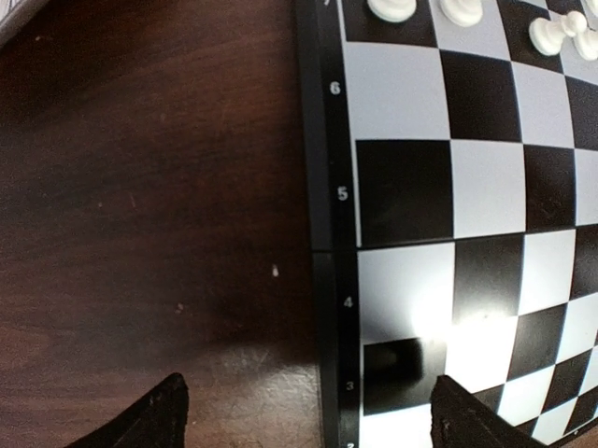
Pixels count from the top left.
- How far back from the lens is the surface at column 121, row 173?
a: 8.1 in
b: 3.9 in
- b: 3.9 in
- How far into the scene is the surface at column 346, row 344, counting from the camera?
a: 1.4 in
b: 3.8 in
c: 2.3 in
d: 6.2 in
- b: 3.8 in
- What's the depth to the surface at column 387, row 432?
a: 0.8 in
b: 1.9 in
c: 4.0 in
d: 8.8 in
- c: 4.0 in
- how far away is the surface at column 73, row 324 from the camera in this shot
a: 18.7 in
b: 4.2 in
c: 8.8 in
d: 2.0 in
- b: 4.2 in
- depth from camera for the surface at column 183, row 148
a: 2.4 in
b: 4.0 in
- b: 4.0 in
- How far from the camera would you say the surface at column 246, row 140 is?
a: 7.9 in
b: 4.0 in
c: 15.7 in
d: 2.0 in
- b: 4.0 in
